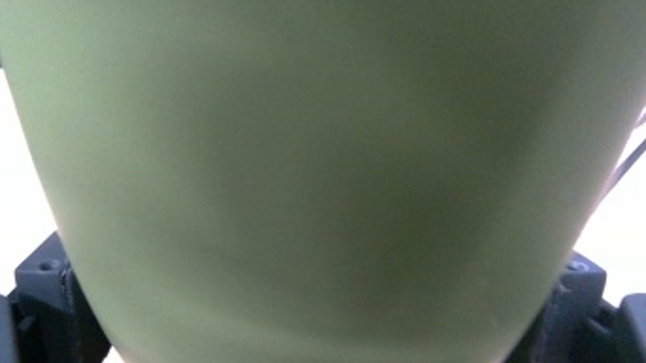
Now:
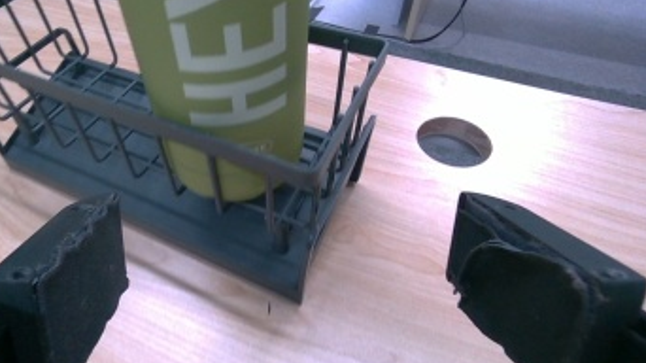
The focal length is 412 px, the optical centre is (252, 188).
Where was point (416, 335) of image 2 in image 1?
out of view
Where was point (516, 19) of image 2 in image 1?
out of view
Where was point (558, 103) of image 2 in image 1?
out of view
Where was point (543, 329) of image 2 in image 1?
on the gripper
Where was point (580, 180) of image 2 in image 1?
out of view
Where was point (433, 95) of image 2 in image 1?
out of view
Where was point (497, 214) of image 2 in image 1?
on the gripper
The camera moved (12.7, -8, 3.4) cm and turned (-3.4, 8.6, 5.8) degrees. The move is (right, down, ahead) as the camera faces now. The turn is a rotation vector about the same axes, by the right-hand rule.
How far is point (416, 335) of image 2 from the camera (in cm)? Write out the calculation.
Same point in image 1: out of view, so can't triangulate
Depth ≈ 20.5 cm
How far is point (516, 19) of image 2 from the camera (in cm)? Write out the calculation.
Same point in image 1: out of view, so can't triangulate
Depth ≈ 152.0 cm
